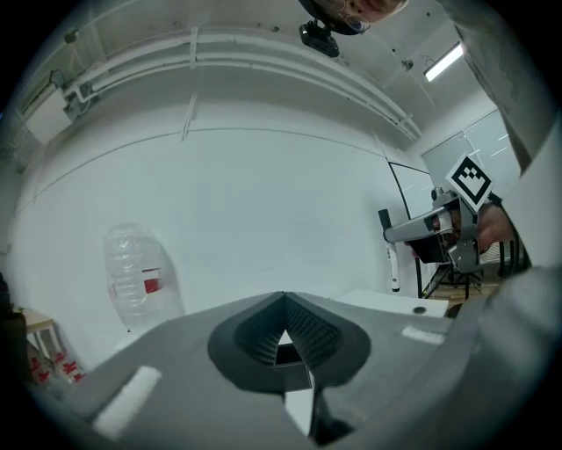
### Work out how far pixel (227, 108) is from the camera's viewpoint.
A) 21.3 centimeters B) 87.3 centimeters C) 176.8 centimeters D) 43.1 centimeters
B

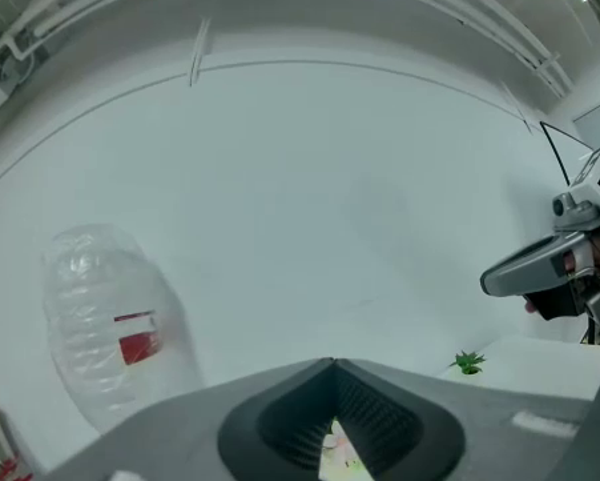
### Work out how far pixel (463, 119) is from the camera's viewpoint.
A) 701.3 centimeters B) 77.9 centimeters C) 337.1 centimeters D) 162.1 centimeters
B

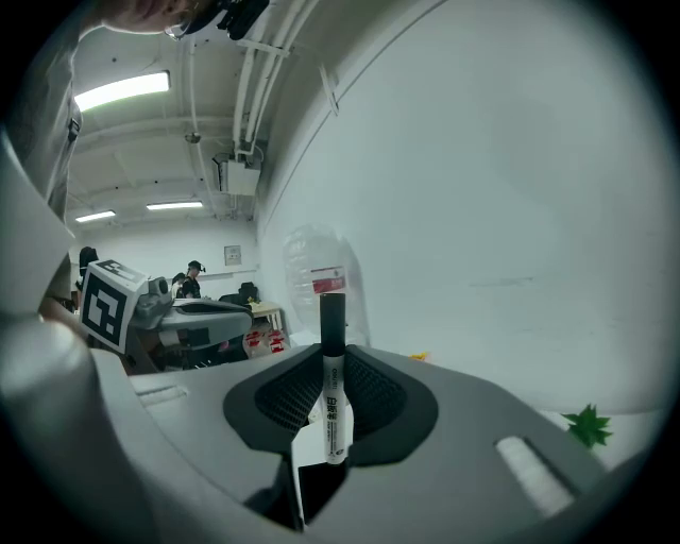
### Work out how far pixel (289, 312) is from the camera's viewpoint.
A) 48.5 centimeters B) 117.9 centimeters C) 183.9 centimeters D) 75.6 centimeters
C

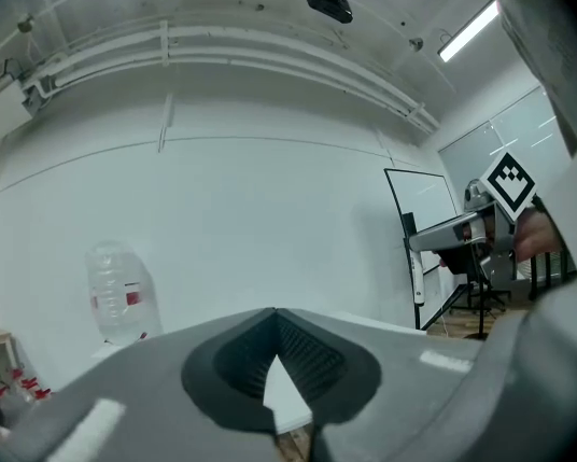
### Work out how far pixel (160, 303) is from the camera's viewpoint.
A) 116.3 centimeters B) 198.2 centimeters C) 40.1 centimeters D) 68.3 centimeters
D

